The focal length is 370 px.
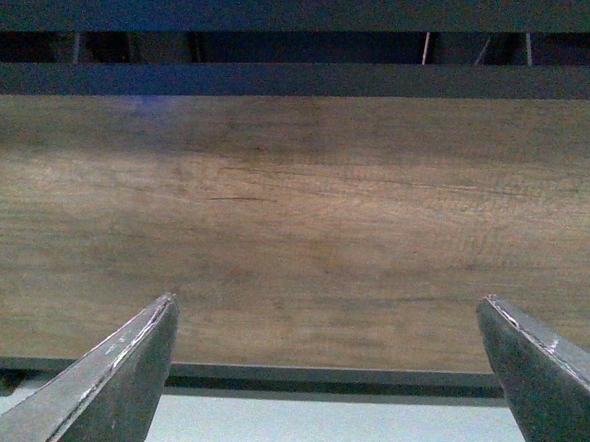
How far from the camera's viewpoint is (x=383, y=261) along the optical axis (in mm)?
419

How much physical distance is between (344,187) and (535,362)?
0.996ft

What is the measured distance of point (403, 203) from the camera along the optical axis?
15.00 inches

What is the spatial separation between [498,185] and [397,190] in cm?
10.0

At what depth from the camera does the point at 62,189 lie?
390 millimetres

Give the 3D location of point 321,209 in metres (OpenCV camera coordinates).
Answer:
(0.028, -0.017, 0.389)

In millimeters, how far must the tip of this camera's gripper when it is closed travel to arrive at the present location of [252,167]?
285

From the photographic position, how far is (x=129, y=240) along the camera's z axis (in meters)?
0.420

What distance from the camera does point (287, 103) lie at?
0.337 metres

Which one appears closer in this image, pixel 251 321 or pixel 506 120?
pixel 506 120

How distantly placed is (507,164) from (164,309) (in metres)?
0.365

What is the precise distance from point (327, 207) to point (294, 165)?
0.058 meters

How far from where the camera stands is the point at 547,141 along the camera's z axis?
1.118ft

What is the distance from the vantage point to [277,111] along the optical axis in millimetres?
341

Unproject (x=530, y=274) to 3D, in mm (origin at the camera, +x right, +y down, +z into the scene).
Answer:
(269, 56, 415)

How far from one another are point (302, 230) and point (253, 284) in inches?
3.86

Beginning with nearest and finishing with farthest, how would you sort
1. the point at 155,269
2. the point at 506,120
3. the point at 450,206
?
the point at 506,120
the point at 450,206
the point at 155,269

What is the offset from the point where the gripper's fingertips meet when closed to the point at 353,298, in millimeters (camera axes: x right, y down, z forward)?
(64, 68, 351)

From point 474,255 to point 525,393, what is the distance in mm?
358

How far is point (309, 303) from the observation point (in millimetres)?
459

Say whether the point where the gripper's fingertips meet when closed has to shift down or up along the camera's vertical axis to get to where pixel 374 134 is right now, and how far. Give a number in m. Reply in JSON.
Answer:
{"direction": "up", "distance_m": 0.108}

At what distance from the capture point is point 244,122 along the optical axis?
34.7 cm

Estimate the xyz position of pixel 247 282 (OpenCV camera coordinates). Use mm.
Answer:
(-57, 69, 445)

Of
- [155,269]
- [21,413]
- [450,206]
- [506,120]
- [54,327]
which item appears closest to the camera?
[21,413]

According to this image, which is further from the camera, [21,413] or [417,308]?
[417,308]

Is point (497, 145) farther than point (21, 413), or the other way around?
point (497, 145)

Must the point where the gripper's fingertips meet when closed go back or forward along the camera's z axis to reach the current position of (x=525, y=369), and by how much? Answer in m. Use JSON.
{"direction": "back", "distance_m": 0.018}
